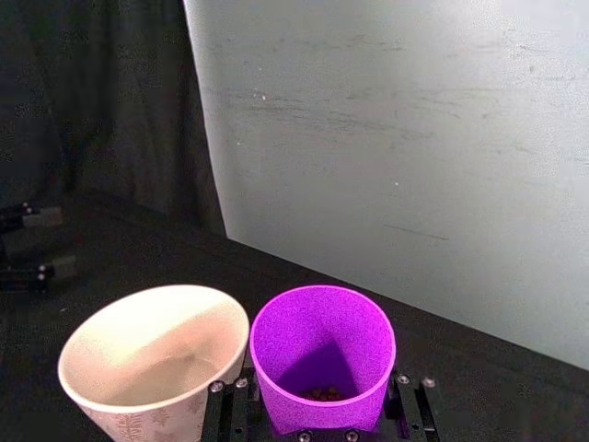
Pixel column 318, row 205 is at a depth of 828 millimetres.
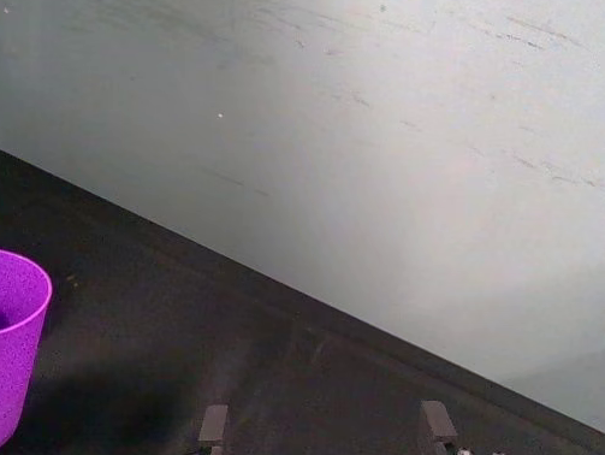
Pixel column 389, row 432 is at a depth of 318 millimetres.
